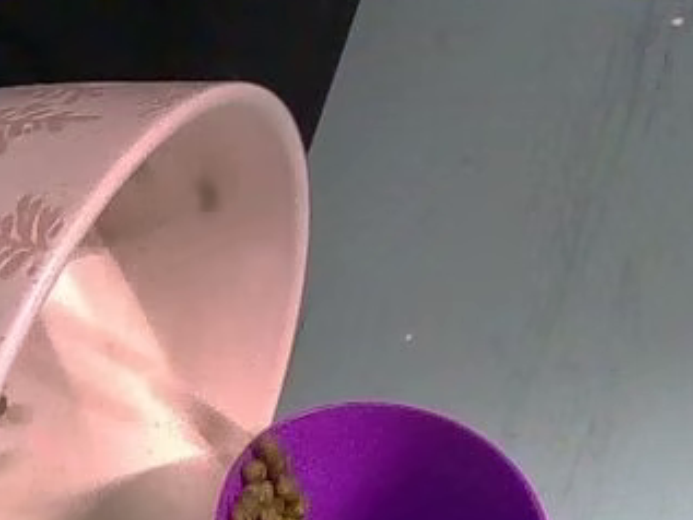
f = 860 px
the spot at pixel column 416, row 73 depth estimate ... 76.6 centimetres
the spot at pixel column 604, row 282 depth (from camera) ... 70.6 centimetres
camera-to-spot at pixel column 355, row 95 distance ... 77.2 centimetres
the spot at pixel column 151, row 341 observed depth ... 22.2 centimetres
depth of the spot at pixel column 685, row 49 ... 73.1 centimetres
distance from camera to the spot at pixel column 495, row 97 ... 74.9 centimetres
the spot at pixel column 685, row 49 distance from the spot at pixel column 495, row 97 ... 16.2 centimetres
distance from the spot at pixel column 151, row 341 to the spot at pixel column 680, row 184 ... 59.2 centimetres
